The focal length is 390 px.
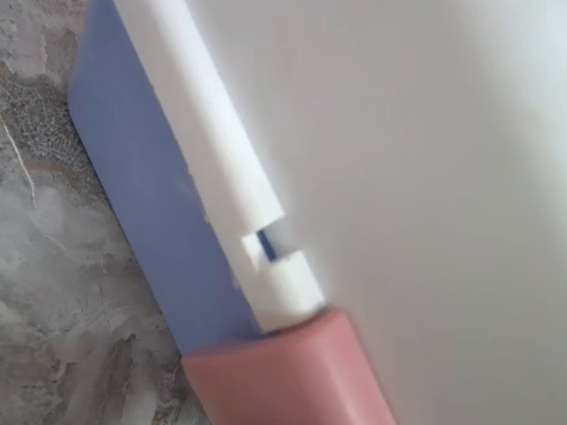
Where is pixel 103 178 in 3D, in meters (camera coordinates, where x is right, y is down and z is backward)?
(-0.066, -0.011, -0.134)

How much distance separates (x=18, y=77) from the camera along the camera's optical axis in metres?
0.132

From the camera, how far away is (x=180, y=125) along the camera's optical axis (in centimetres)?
8.0

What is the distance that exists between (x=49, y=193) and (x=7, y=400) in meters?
0.064

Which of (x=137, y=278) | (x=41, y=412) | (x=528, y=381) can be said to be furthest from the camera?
(x=137, y=278)

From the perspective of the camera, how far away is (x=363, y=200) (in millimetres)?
67

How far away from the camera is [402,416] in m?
0.073

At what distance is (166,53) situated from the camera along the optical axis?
3.05 inches

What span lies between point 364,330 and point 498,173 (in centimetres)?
3.4

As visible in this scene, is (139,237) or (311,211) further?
(139,237)

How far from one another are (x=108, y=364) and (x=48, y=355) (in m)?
0.019

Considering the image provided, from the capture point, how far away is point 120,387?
0.394 ft

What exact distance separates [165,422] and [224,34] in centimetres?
11.7

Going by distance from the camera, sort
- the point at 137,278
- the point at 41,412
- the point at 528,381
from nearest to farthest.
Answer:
the point at 528,381 → the point at 41,412 → the point at 137,278

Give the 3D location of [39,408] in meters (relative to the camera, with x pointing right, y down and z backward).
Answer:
(-0.075, 0.056, -0.103)

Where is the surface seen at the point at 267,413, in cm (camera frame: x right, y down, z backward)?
(-0.4, 4.0, -7.9)

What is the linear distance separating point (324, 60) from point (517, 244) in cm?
3.7

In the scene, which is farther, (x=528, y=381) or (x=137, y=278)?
(x=137, y=278)

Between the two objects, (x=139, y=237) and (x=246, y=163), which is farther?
(x=139, y=237)

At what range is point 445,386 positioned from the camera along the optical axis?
0.067 meters

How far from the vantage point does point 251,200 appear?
7.5 cm

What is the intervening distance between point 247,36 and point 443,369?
0.063m

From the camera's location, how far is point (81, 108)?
0.421 ft
